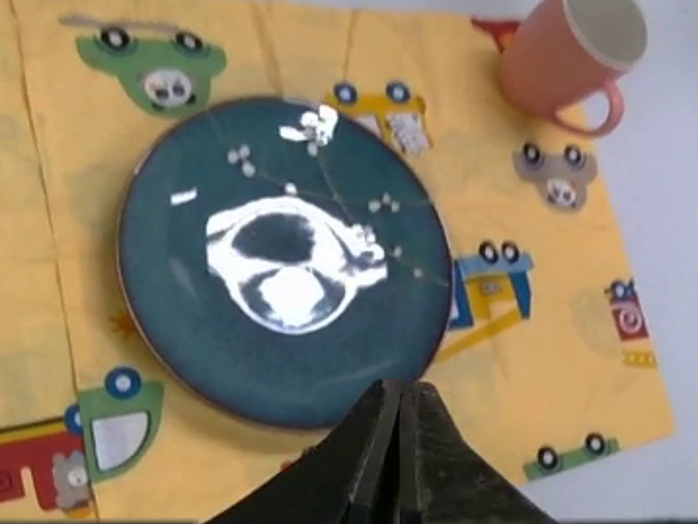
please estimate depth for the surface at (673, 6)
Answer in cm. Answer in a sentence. From the lens, the surface at (673, 6) is about 75.1 centimetres away.
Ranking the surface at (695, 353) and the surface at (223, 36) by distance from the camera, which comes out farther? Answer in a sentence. Of the two, the surface at (695, 353) and the surface at (223, 36), the farther is the surface at (695, 353).
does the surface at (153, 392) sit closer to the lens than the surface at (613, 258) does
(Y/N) Y
